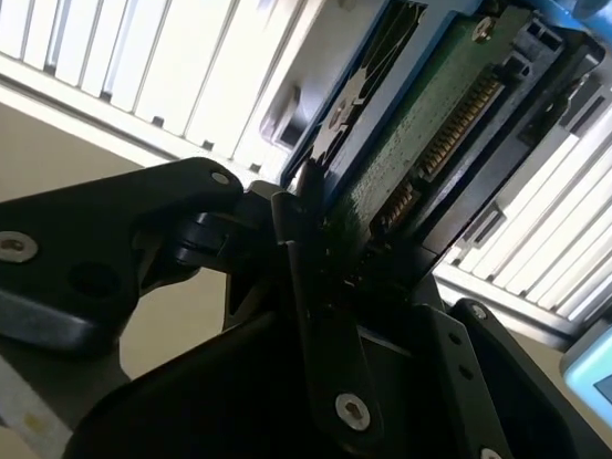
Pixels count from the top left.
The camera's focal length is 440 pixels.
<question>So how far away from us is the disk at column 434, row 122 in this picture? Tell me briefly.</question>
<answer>Roughly 10.2 centimeters from the viewpoint.</answer>
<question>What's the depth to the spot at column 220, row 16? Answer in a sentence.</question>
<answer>The camera is 30.1 centimeters from the spot at column 220, row 16.</answer>
